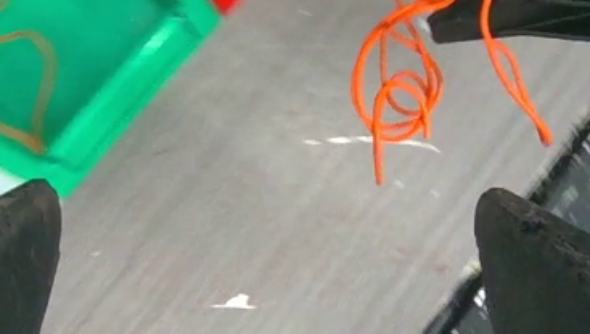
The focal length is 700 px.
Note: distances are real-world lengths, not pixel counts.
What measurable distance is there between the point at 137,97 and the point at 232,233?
99 mm

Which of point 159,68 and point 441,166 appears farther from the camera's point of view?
point 441,166

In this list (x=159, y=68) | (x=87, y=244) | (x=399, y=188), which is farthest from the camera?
(x=399, y=188)

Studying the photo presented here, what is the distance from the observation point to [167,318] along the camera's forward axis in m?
0.389

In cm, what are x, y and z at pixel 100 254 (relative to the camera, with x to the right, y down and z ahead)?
(-10.5, 4.7, 37.7)

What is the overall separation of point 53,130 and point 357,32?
0.576 feet

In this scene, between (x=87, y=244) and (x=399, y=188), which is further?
(x=399, y=188)

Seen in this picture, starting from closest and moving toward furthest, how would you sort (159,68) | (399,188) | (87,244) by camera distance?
(159,68) < (87,244) < (399,188)

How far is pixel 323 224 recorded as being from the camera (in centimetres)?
40.2

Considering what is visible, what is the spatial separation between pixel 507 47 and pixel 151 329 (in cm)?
26.3

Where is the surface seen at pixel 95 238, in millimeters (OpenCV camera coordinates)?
(-108, 38, 376)

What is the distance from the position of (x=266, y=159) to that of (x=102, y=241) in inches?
3.92

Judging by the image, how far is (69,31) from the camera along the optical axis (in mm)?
358

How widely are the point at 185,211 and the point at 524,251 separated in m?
0.282

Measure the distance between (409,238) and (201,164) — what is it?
0.424ft

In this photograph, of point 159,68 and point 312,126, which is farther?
point 312,126

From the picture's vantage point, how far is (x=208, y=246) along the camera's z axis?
389mm

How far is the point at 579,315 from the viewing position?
0.329 ft

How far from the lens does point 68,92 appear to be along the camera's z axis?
1.182 feet

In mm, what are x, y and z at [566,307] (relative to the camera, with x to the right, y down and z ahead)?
(40, 21, 105)

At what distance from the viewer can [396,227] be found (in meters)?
0.411

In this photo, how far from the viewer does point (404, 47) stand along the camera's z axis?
39.6cm

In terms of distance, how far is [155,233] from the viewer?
1.253 feet
